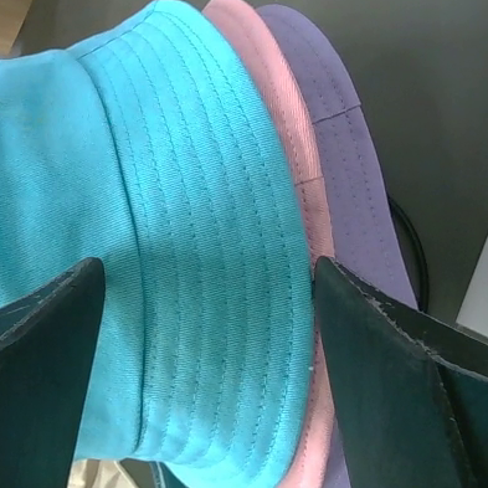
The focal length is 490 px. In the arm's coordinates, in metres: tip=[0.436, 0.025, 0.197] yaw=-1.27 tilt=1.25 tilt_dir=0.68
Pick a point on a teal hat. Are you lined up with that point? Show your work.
Teal hat: at (126, 148)
Where the gripper would land, going straight down: (208, 267)
Gap right in the image ≈ -0.010 m
Gap up in the image ≈ 0.036 m
Image right, in the arm's axes = (cos(yaw), sin(yaw)) = (cos(-1.27), sin(-1.27)) = (0.296, -0.955)
Image up, in the arm's axes = (-sin(yaw), cos(yaw)) = (0.955, 0.296)
Move = gap right * image right + gap up * image up = -0.010 * (0.296, -0.955) + 0.036 * (0.955, 0.296) = (0.031, 0.020) m
Goal = tip + move = (0.436, 0.025) + (0.031, 0.020) = (0.467, 0.045) m
Distance to move = sqrt(0.031^2 + 0.020^2) = 0.037 m
Lined up (within 0.02 m)? 0.037 >= 0.02, so no
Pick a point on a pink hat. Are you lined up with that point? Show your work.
Pink hat: at (234, 16)
Where the gripper would land, going straight down: (208, 267)
Gap right in the image ≈ 0.006 m
Gap up in the image ≈ 0.085 m
Image right, in the arm's axes = (cos(yaw), sin(yaw)) = (cos(-1.27), sin(-1.27)) = (0.296, -0.955)
Image up, in the arm's axes = (-sin(yaw), cos(yaw)) = (0.955, 0.296)
Move = gap right * image right + gap up * image up = 0.006 * (0.296, -0.955) + 0.085 * (0.955, 0.296) = (0.083, 0.019) m
Goal = tip + move = (0.436, 0.025) + (0.083, 0.019) = (0.519, 0.044) m
Distance to move = sqrt(0.083^2 + 0.019^2) = 0.085 m
Lined up (within 0.02 m)? 0.085 >= 0.02, so no
